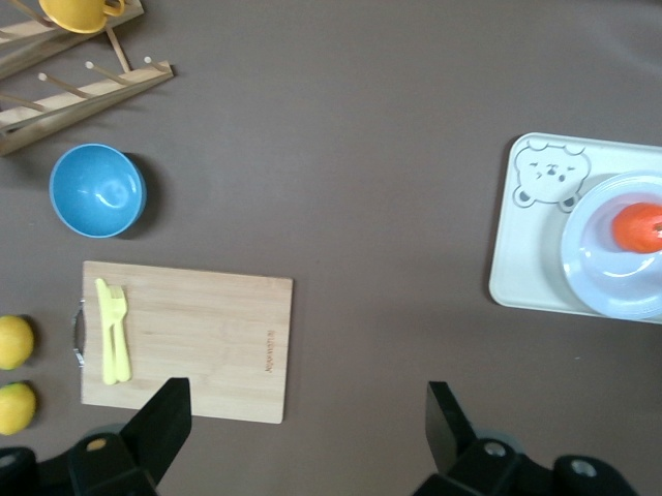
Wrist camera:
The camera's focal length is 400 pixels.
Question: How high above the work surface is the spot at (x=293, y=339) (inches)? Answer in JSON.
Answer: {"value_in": 0.0}

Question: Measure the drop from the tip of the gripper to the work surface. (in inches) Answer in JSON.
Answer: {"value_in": 18.4}

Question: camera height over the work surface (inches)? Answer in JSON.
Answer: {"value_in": 24.6}

